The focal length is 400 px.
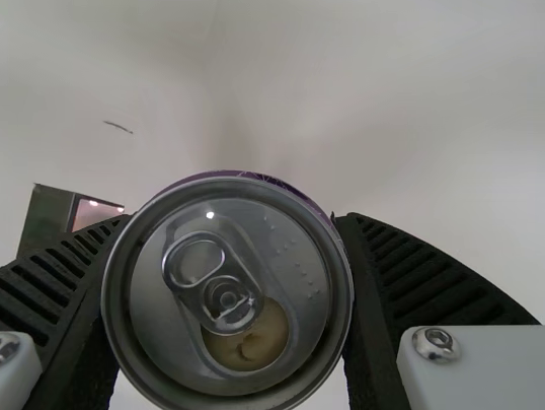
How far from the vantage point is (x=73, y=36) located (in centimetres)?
29.0

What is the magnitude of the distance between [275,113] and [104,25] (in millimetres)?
143

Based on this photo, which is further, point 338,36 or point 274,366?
point 338,36

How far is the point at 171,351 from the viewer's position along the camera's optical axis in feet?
0.285

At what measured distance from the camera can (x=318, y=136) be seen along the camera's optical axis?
0.294 m

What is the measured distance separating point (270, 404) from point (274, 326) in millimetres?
17

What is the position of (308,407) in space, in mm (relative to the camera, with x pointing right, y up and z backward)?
(27, -150, -295)

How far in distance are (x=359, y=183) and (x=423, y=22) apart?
5.11 inches

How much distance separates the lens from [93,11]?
0.290 meters

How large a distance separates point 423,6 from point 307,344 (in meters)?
0.294

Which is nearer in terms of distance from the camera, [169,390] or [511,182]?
[169,390]

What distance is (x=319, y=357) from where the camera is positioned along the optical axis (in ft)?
0.290

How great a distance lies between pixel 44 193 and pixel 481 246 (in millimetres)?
327

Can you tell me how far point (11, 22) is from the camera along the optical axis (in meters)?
0.289

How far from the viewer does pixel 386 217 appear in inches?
11.64

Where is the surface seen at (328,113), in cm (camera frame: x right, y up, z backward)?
(4.2, 6.8, -29.4)

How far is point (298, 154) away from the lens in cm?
29.4

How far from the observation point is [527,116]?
297 mm

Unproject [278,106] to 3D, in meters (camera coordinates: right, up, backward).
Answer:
(0.004, 0.073, -0.294)

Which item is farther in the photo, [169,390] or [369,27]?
[369,27]

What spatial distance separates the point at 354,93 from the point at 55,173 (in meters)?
0.229
